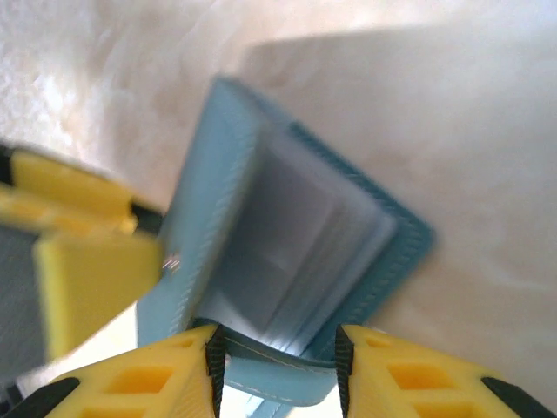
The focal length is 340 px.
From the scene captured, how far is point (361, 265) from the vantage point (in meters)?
0.098

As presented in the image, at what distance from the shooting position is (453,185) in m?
0.085

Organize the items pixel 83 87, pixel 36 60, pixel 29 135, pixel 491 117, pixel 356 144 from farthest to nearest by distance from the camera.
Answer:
pixel 29 135 → pixel 36 60 → pixel 83 87 → pixel 356 144 → pixel 491 117

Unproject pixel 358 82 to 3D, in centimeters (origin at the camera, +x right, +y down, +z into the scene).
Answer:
(2.3, -3.8, 9.9)

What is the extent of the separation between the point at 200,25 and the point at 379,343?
139mm

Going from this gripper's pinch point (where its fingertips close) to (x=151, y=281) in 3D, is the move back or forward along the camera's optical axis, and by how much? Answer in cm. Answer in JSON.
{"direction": "forward", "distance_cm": 2.0}

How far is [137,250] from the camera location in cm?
10.6

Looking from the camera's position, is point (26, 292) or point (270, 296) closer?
point (26, 292)

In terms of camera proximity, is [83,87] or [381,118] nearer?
[381,118]

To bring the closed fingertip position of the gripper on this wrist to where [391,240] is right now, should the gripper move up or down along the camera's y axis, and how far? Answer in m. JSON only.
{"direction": "up", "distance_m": 0.028}

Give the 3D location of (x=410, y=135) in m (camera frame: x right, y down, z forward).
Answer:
(0.035, -0.021, 0.091)

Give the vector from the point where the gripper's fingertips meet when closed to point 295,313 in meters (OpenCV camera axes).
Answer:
(0.005, -0.004, 0.012)

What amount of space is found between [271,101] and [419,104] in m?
0.052

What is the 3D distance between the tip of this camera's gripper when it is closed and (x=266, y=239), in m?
0.031

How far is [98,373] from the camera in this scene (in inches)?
2.58

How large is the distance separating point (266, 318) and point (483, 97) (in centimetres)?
8.4

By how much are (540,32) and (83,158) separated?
0.247m

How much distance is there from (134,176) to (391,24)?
0.148 m

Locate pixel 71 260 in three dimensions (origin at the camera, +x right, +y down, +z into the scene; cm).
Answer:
(-5.3, 1.2, 8.7)

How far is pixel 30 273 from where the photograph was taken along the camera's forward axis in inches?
3.25

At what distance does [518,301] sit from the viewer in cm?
7.8

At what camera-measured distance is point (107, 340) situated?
8.88 inches

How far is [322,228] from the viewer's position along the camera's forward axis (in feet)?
0.332

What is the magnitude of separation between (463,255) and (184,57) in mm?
137

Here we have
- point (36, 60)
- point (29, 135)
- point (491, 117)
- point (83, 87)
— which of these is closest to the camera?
point (491, 117)

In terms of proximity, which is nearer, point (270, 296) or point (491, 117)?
point (491, 117)

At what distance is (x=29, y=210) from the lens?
93 millimetres
